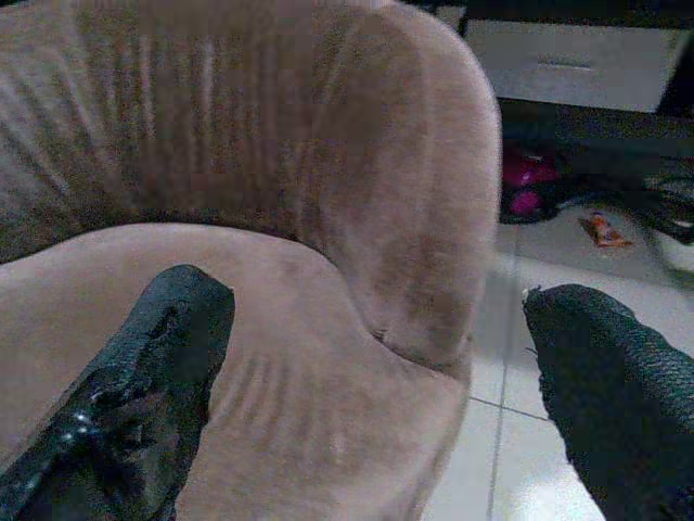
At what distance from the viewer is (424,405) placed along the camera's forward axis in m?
0.472

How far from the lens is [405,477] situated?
0.418 m

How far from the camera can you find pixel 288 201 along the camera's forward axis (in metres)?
0.688

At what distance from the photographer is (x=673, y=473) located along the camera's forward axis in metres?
0.060

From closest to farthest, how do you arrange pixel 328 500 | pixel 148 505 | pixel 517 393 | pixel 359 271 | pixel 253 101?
pixel 148 505, pixel 328 500, pixel 359 271, pixel 253 101, pixel 517 393

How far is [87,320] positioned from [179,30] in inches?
17.49

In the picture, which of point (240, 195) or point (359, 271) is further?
point (240, 195)

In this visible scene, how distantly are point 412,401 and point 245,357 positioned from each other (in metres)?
0.187

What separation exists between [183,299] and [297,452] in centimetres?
37.6

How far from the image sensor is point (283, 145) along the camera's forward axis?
66.0cm

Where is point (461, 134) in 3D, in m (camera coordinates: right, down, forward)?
(0.115, -0.122, 0.442)

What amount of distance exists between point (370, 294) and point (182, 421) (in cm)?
43.7

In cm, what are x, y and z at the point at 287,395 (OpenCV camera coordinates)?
(-6.0, 14.3, 45.5)

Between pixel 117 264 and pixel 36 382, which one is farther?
pixel 117 264

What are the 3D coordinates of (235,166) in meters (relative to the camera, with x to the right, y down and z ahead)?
(-0.173, -0.141, 0.696)

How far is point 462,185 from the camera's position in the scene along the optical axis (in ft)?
1.395

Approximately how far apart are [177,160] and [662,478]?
73.9 cm

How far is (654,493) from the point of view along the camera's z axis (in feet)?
0.206

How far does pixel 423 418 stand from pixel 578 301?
41.0 cm

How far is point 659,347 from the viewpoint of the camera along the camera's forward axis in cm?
6.9

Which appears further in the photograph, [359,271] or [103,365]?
[359,271]

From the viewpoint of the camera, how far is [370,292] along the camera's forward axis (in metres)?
0.503

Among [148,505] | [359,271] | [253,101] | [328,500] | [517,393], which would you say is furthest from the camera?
[517,393]
